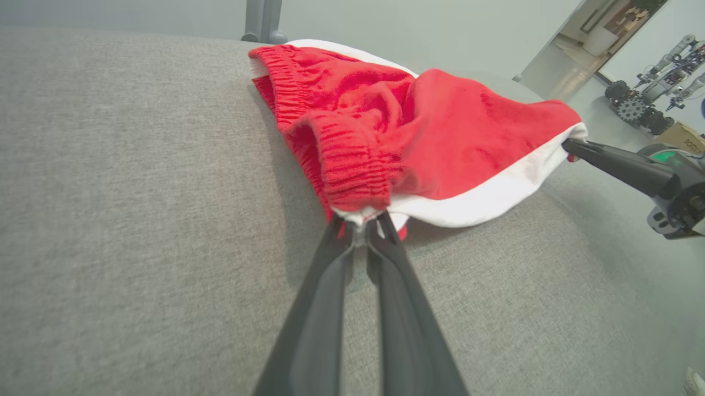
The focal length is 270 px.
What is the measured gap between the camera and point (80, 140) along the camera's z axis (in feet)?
0.424

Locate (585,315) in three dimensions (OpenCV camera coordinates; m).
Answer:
(0.173, 0.093, 0.188)

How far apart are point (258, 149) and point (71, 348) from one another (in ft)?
0.395

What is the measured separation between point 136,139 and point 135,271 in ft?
0.246

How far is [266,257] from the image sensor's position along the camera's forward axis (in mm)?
130

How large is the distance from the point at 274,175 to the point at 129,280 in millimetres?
83

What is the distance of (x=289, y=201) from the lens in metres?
0.152

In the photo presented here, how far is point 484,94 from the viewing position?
21.6 centimetres

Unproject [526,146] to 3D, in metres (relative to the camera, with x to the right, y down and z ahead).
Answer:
(0.134, -0.033, 0.202)

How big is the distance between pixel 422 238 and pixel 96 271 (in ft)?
0.532

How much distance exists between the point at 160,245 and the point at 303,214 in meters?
0.068

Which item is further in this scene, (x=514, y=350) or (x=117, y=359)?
(x=514, y=350)

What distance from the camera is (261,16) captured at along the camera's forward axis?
511mm

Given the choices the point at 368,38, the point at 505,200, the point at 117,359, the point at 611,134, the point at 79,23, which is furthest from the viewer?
the point at 611,134

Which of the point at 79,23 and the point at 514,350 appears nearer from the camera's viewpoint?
the point at 514,350

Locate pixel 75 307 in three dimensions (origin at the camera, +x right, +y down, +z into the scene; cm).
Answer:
(-10.3, 4.4, 9.4)

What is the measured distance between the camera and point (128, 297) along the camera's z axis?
0.333ft

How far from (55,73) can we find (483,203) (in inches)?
10.87

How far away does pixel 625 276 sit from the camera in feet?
0.794

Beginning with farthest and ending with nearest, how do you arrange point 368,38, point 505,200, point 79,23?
point 368,38 > point 79,23 > point 505,200

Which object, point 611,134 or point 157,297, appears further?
point 611,134

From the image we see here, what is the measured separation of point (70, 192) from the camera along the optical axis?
0.114 m

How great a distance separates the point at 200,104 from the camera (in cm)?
17.1
